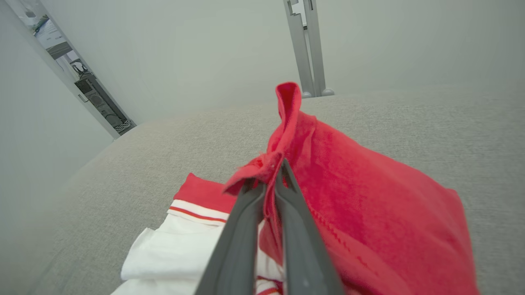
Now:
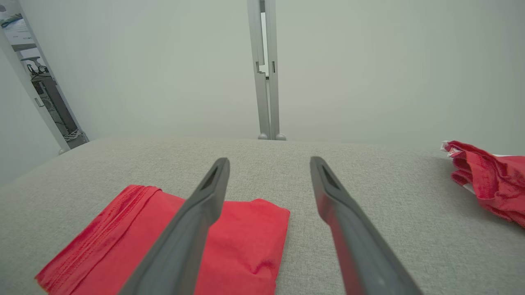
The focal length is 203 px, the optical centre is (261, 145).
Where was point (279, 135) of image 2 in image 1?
[325, 90]
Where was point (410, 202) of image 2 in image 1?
out of view
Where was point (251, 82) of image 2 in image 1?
[285, 31]
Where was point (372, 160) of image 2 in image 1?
[480, 104]
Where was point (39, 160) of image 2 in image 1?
[97, 152]
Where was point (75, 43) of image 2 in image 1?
[99, 31]
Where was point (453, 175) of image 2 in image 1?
out of view
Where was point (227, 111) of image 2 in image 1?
[262, 73]
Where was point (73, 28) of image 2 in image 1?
[93, 16]
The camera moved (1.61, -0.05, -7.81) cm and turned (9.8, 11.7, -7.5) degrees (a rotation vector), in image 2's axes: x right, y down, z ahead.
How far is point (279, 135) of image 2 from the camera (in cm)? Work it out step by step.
In image 1: (325, 90)
Lens distortion: small
With the camera's turn undone = (325, 90) rotated by (-9.8, -11.7, 7.5) degrees = (284, 133)
Disparity in x = 284 - 279 = 5 px, too small to triangulate
Estimated depth ≈ 78.8 cm
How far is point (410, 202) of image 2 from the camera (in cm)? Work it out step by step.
In image 1: out of view, so can't triangulate
Estimated depth ≈ 26.8 cm
